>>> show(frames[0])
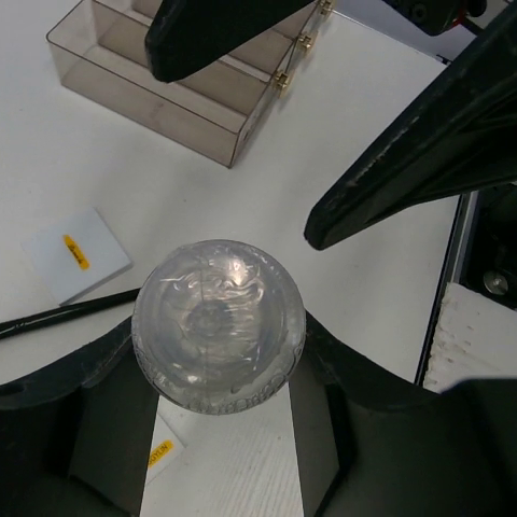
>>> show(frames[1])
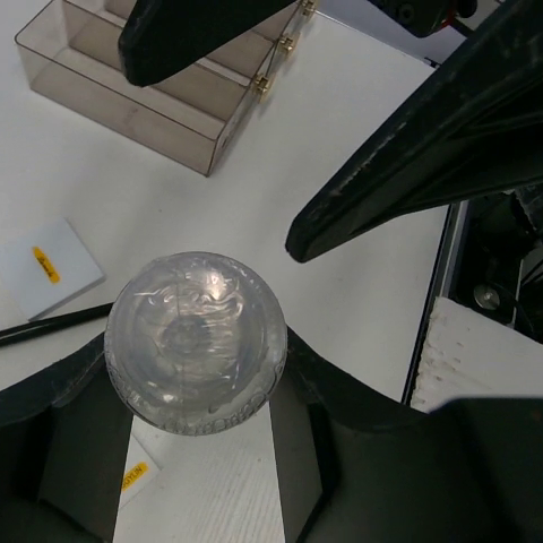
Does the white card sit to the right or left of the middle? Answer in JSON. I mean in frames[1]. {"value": "left"}
